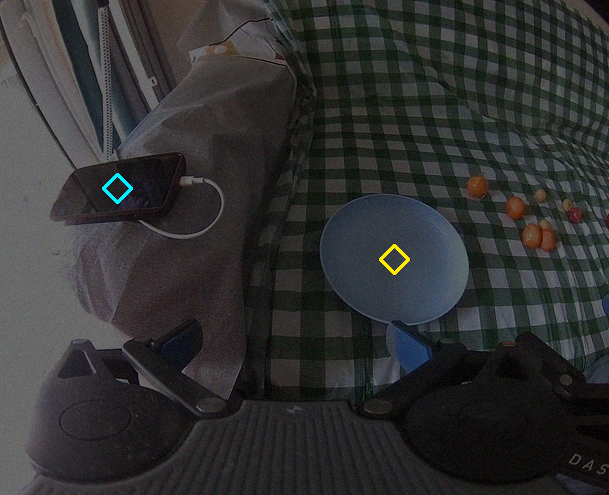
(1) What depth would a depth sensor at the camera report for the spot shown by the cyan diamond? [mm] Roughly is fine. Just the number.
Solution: 225
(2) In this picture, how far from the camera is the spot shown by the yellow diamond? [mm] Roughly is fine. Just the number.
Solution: 347
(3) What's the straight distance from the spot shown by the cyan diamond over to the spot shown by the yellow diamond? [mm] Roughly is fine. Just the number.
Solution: 326
